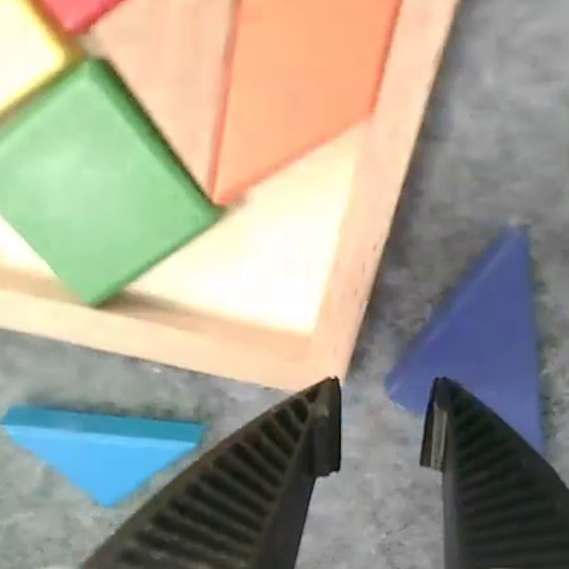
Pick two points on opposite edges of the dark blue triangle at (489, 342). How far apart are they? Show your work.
Actual size ~ 2.9 cm
Edges: (405, 349), (536, 339)
Size in pixels = sqrt((536 - 405)**2 + (349 - 339)**2) = 131 px
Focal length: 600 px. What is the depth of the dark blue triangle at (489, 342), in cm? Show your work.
Distance from the camera = focal length * actual size / size in pixels = 600 * 2.9 / 131 = 13.3 cm
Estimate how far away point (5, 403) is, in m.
0.149
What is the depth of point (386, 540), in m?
0.164
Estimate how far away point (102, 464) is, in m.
0.147
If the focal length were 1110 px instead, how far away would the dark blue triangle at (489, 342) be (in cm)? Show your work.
Distance from the camera = focal length * actual size / size in pixels = 1110 * 2.9 / 131 = 24.6 cm
